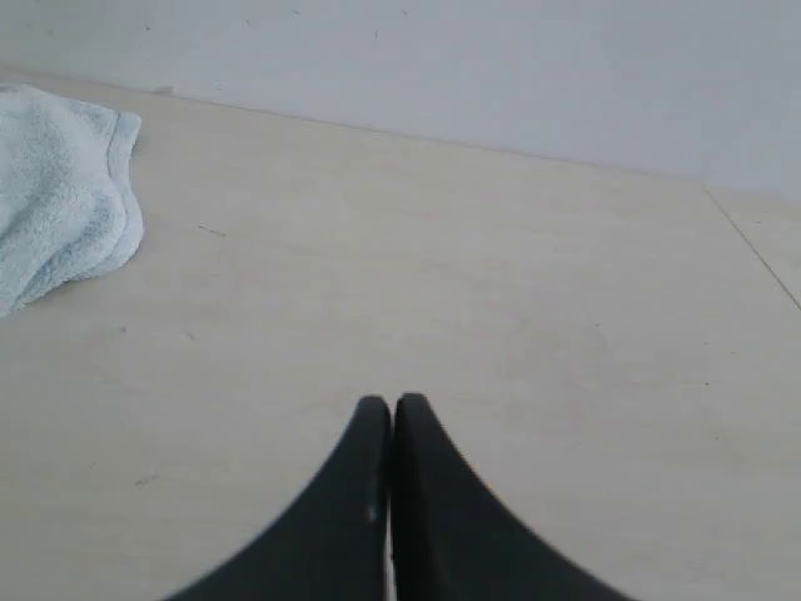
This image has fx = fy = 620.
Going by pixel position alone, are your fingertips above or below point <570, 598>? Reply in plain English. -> In the picture, the fingertips are above point <570, 598>.
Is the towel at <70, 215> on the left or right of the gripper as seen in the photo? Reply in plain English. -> From the hand's current position, the towel at <70, 215> is to the left.
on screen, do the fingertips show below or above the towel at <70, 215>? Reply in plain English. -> The fingertips appear below the towel at <70, 215> in the camera image.
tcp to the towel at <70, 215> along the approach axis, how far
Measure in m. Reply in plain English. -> Looking down the gripper's axis, the fingertips are behind the towel at <70, 215> by 0.315 meters.
